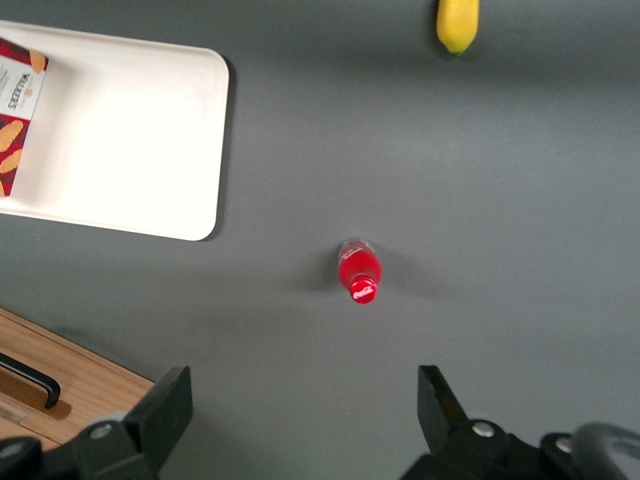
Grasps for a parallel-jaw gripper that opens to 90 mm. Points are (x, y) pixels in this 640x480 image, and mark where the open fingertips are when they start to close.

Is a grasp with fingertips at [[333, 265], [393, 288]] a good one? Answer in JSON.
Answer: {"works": true}

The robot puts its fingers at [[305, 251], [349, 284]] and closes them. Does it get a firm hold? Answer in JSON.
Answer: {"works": false, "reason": "finger_hits_object"}

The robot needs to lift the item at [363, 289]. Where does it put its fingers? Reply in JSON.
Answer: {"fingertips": [[333, 262], [390, 298]]}

